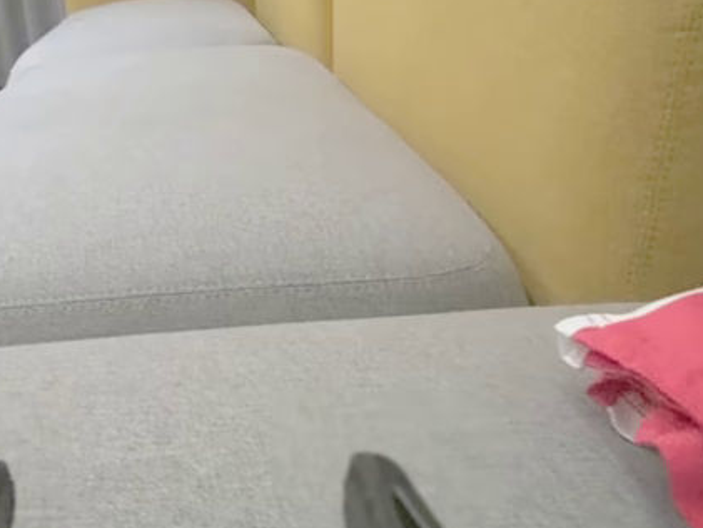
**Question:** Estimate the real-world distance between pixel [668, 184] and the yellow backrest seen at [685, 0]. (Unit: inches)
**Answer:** About 4.0 in

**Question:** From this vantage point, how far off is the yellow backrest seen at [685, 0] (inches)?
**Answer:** About 20.7 in

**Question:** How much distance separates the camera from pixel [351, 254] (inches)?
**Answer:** About 22.9 in

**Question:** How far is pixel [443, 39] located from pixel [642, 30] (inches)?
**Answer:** About 14.0 in

